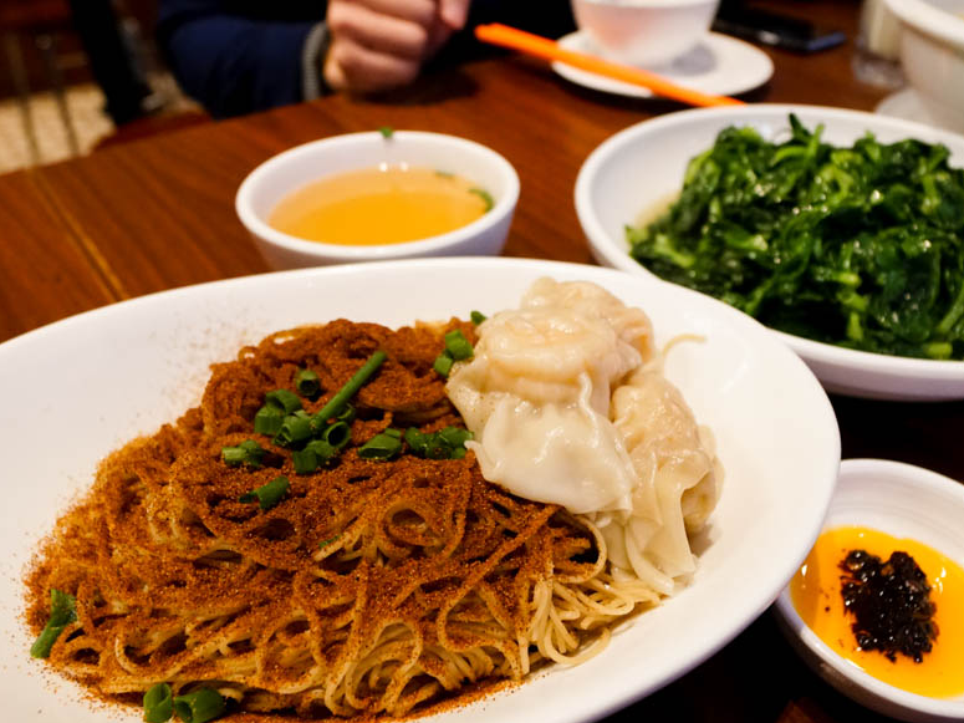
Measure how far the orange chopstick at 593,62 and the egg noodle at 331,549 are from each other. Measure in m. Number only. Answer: 0.349
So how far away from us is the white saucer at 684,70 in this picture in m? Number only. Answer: 0.525
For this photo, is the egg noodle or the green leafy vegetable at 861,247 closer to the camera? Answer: egg noodle
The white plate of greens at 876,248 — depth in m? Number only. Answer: 0.315
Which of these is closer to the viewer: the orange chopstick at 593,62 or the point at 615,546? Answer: point at 615,546
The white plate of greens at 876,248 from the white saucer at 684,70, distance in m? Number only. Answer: 0.253
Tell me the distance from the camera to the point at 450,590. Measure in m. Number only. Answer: 0.216
